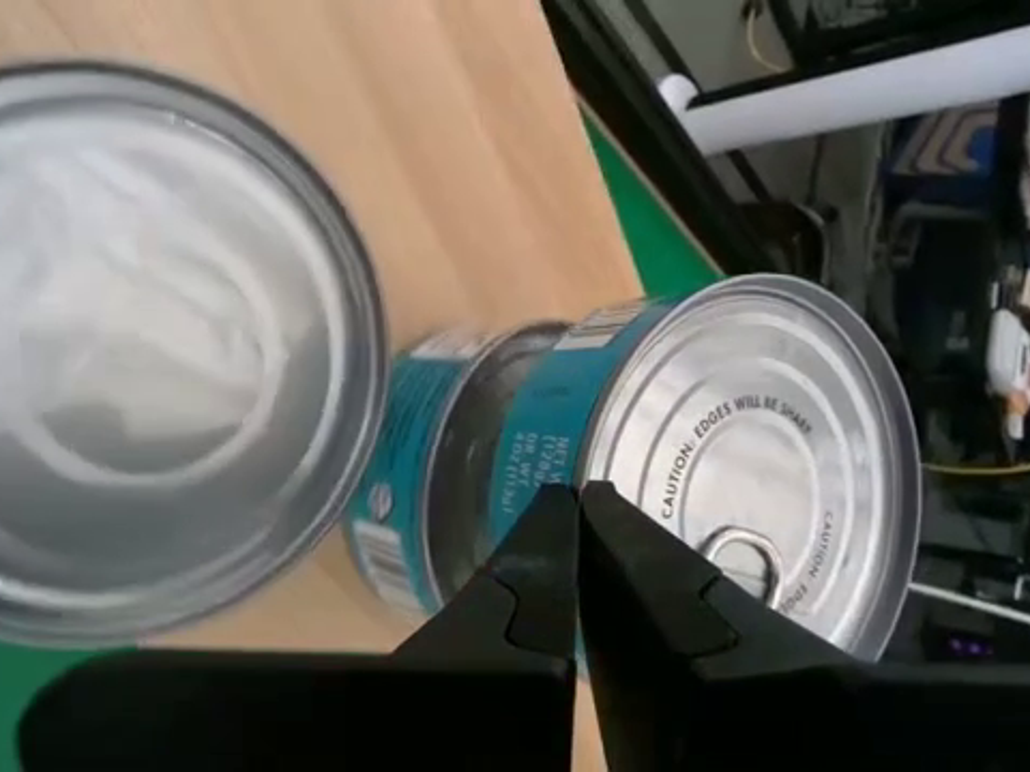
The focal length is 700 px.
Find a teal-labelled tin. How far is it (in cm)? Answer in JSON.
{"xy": [385, 532], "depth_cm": 16.1}
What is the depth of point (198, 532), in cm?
11.2
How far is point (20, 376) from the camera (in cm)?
9.4
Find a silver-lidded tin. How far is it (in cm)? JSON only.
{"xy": [419, 507], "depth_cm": 15.0}
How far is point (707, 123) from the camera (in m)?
1.93
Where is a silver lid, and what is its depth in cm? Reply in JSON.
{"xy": [93, 344], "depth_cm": 10.0}
